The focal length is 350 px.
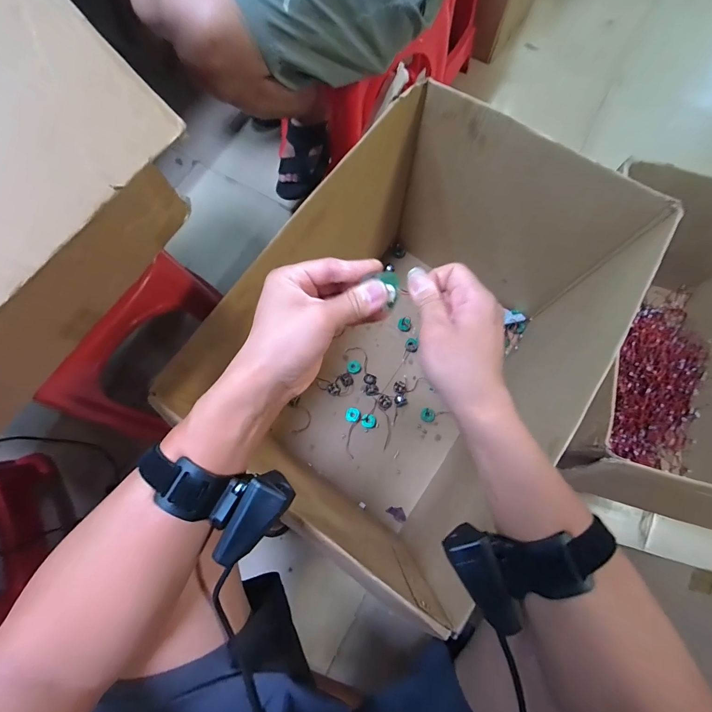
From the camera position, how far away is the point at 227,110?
3.750 feet

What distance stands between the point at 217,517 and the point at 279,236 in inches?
14.07

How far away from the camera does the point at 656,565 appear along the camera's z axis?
0.54m

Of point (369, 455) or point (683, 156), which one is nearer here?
point (369, 455)

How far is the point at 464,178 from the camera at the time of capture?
0.68 m

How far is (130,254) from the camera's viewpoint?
0.43 meters

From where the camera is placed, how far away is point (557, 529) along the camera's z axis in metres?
0.24

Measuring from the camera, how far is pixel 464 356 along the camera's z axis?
0.26 m

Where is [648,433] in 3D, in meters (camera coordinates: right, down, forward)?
(0.694, 0.184, 0.834)

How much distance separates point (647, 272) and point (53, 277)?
2.368 feet

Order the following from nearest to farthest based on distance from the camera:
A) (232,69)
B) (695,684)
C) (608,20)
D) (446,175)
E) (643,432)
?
(695,684)
(232,69)
(446,175)
(643,432)
(608,20)

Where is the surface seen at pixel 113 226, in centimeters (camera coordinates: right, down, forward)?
(-27.7, -14.7, 39.8)

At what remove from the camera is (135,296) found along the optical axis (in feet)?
1.63

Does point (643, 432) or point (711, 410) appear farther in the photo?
point (711, 410)

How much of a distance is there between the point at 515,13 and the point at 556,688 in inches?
67.11

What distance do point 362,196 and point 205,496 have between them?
571mm

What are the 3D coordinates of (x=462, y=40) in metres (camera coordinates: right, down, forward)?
(0.314, -0.931, 1.029)

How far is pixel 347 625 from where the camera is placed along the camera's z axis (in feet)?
2.39

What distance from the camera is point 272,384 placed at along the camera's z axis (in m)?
0.26

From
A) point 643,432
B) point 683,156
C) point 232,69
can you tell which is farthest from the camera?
point 683,156

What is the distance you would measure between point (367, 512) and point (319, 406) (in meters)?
0.27

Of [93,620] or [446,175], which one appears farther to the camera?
[446,175]

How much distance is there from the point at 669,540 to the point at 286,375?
1335 mm
